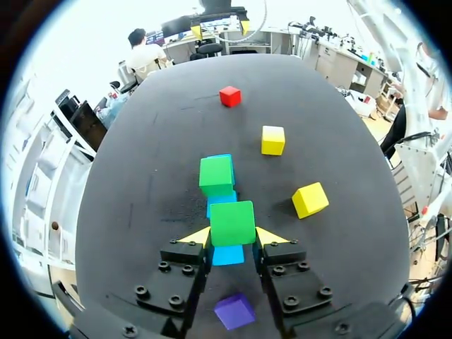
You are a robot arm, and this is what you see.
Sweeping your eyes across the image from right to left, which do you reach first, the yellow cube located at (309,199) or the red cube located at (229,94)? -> the yellow cube
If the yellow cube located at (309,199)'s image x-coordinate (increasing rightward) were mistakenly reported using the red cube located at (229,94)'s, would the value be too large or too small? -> too small
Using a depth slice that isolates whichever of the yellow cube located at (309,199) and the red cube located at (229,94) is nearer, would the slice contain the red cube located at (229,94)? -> no
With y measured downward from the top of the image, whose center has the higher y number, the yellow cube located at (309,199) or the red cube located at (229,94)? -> the yellow cube
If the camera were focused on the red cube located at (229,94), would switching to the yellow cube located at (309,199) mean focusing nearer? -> yes
